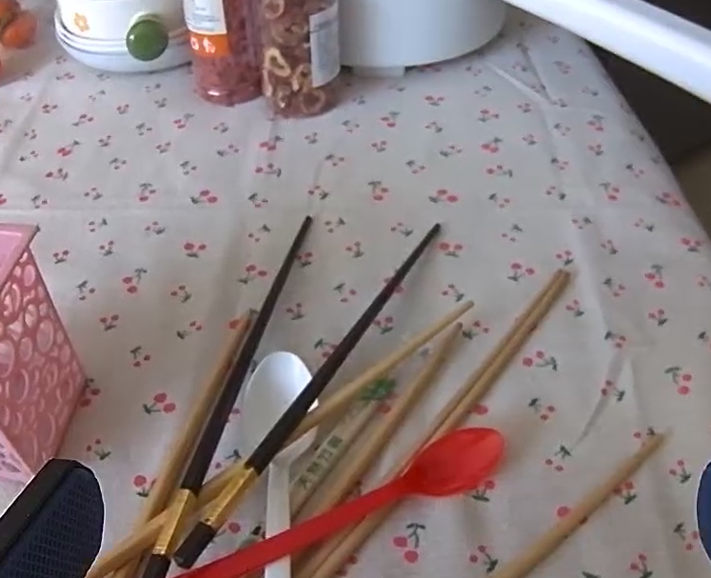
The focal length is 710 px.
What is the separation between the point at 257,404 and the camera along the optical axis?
32.8cm

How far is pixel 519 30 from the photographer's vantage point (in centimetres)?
58.3

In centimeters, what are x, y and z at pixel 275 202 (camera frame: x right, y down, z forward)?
(-5.0, -5.4, 44.2)

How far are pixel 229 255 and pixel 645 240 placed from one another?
251mm

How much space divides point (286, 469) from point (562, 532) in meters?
0.122

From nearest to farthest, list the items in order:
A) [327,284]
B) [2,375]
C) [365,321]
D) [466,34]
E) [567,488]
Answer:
[2,375] < [567,488] < [365,321] < [327,284] < [466,34]

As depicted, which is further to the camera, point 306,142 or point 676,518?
point 306,142

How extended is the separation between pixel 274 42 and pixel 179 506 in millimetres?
316

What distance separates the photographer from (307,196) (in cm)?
44.5

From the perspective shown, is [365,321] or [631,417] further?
[365,321]

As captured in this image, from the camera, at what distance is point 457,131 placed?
488 millimetres

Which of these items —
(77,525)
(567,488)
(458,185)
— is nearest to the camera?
(77,525)

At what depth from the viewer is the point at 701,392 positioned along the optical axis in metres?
0.327

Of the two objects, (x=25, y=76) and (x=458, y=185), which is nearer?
(x=458, y=185)

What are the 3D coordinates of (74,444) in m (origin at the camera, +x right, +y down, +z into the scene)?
(-0.137, 0.076, 0.323)

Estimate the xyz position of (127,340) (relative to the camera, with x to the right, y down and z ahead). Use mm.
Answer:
(-123, 28, 368)

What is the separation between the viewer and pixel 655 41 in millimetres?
391

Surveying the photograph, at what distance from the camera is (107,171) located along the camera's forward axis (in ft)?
1.518

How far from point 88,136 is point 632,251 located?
38.4cm

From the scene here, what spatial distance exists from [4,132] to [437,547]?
436 millimetres

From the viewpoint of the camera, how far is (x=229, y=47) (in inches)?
18.88

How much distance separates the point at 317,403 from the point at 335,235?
4.74 inches

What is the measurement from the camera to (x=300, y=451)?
31.5 cm
